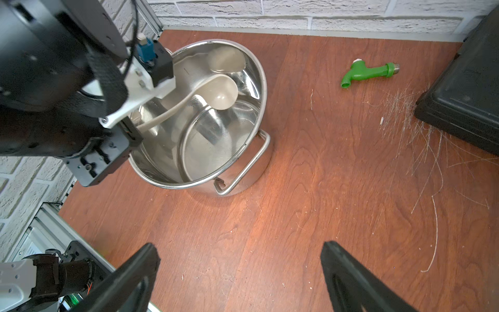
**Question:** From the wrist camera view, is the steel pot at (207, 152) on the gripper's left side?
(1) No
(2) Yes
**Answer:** 2

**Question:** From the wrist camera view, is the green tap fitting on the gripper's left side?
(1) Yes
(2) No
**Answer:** 2

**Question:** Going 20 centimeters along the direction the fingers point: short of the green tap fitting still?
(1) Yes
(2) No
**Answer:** 1

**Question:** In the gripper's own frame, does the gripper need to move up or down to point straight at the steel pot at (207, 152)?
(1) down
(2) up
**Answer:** 1

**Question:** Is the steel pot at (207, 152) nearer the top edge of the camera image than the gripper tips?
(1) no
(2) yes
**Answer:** 2

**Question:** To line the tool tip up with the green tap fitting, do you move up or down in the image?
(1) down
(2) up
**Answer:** 2

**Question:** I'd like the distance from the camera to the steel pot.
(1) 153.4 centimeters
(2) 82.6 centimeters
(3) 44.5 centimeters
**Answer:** 3

